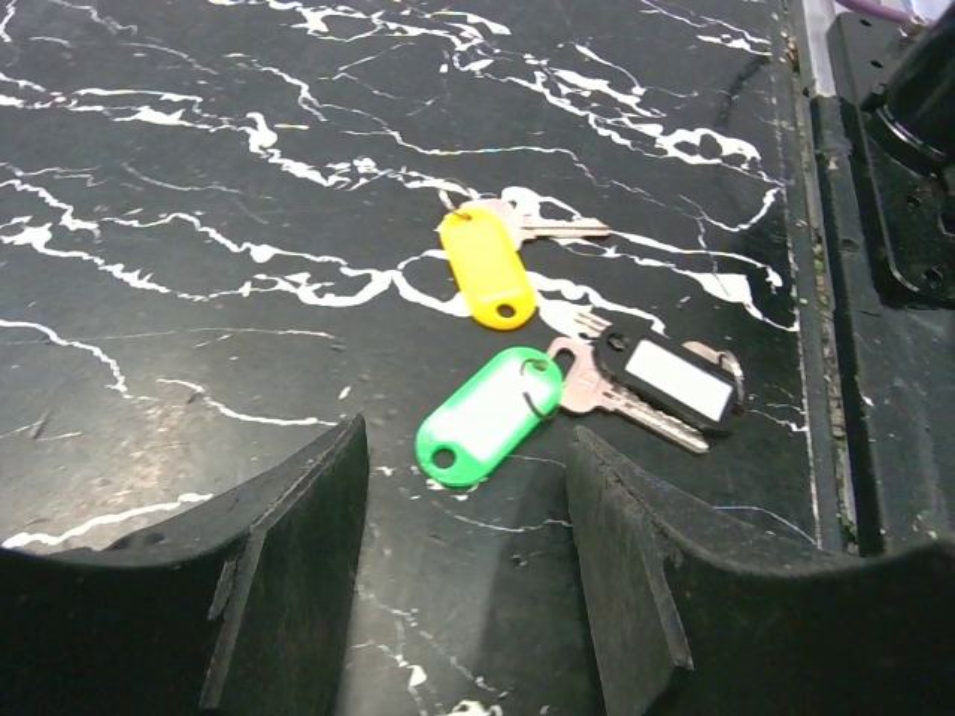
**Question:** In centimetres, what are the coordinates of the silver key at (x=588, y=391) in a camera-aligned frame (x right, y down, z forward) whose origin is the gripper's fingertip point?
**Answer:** (3.7, -1.0, 2.1)

